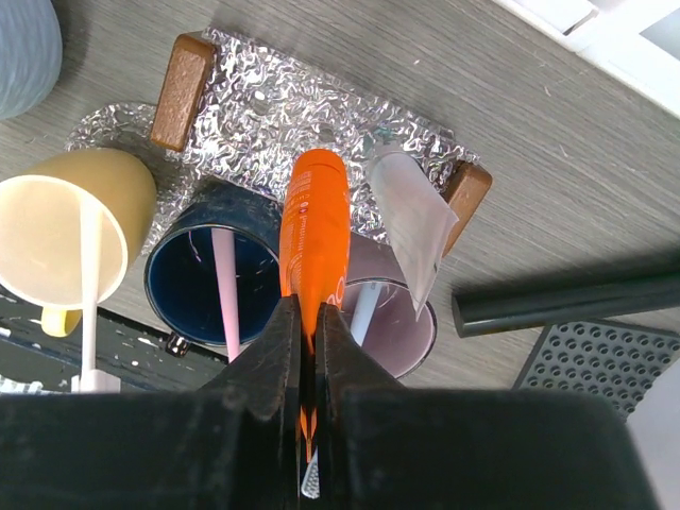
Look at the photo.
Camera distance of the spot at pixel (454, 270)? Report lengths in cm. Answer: 39.0 cm
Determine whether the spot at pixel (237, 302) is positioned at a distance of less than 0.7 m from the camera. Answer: Yes
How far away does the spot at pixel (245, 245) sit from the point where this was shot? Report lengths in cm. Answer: 32.6 cm
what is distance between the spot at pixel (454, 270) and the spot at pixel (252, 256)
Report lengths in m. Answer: 0.171 m
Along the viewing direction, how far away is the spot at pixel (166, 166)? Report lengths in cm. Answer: 33.1 cm
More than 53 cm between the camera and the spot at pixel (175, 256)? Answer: No
